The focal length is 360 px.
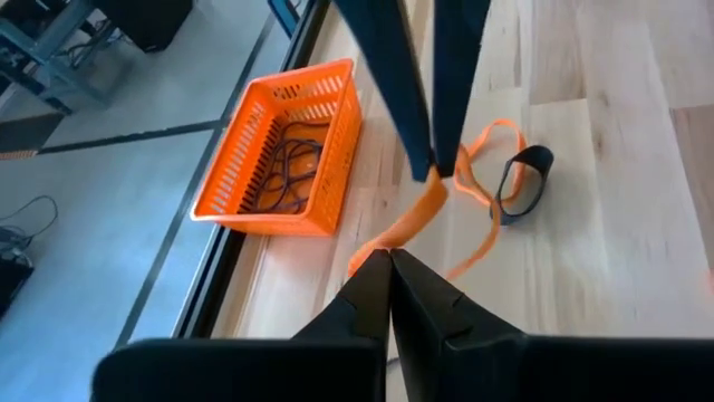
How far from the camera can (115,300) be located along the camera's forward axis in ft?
5.459

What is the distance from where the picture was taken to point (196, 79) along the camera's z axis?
8.167 ft

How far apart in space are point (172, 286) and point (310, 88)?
5.020 ft

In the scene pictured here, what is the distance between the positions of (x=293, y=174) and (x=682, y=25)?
0.321 m

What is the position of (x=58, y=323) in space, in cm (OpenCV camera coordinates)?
(-146.8, 58.1, 174.5)

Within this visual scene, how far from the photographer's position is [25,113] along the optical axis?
11.789 feet

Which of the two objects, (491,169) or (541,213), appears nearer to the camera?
(541,213)

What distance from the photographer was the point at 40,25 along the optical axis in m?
2.849

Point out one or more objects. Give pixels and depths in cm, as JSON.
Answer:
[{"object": "orange basket", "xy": [251, 183], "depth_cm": 33.1}]

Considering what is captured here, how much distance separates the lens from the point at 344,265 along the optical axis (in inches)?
10.72

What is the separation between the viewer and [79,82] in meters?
2.889

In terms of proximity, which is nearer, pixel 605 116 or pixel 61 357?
pixel 605 116

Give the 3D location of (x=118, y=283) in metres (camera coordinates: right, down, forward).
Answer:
(-1.156, 0.379, 1.721)

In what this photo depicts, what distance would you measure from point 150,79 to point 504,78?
317.5cm

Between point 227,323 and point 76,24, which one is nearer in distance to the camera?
point 227,323

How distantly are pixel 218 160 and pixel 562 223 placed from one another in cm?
26.4

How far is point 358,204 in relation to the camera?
295 mm

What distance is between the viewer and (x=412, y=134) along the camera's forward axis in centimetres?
9.3
